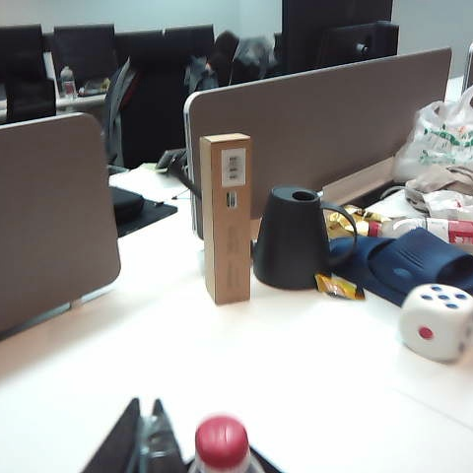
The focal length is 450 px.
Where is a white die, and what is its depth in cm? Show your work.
Position in the image: (439, 315)
Edge pixels: (425, 356), (448, 286)
Size in the image = √((448 − 425)² + (356 − 286)²) = 74 px
True size ≈ 10.5 cm
Distance = focal length × true size ÷ size in the image = 450 × 10.5 ÷ 74 = 63.9 cm
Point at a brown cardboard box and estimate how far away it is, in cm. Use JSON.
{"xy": [226, 153], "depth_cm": 68.9}
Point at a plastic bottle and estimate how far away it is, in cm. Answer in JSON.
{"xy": [462, 232], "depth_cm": 81.3}
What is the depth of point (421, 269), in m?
0.706
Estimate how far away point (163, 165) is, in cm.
154.2
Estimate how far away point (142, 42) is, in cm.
215.5
